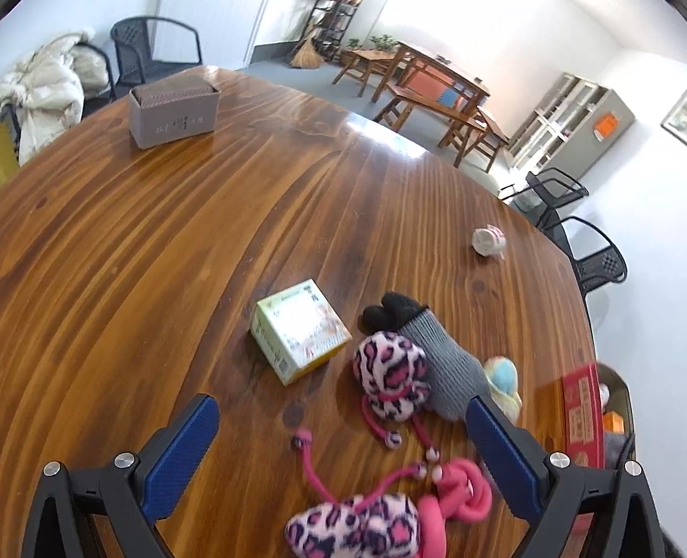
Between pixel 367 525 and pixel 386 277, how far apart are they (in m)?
0.227

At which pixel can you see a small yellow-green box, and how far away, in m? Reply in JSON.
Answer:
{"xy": [301, 330], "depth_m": 0.183}

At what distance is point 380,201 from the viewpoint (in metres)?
0.375

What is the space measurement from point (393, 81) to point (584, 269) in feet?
10.782

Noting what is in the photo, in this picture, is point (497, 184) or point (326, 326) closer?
point (326, 326)

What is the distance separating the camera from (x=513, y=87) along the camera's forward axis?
10.226 feet

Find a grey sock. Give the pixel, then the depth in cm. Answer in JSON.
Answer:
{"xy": [442, 364], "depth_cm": 20.6}

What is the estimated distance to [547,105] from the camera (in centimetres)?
290.5

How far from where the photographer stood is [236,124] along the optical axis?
0.368 meters

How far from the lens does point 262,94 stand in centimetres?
45.3

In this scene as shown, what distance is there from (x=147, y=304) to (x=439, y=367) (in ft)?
0.743

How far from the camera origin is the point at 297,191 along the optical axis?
326mm

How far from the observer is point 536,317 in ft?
1.261

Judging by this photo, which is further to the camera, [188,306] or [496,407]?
[188,306]

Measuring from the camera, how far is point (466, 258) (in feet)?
1.256

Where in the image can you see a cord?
(432, 534)

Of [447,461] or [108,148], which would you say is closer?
[447,461]

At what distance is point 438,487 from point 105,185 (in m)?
0.420

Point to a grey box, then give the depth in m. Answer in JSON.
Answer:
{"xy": [174, 111], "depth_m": 0.273}

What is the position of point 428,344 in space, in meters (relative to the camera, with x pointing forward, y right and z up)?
(0.211, 0.063, -0.048)

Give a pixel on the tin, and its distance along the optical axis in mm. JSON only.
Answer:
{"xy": [581, 415], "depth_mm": 272}

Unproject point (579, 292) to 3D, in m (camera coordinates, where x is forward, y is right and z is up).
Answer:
(0.529, 0.537, -0.015)
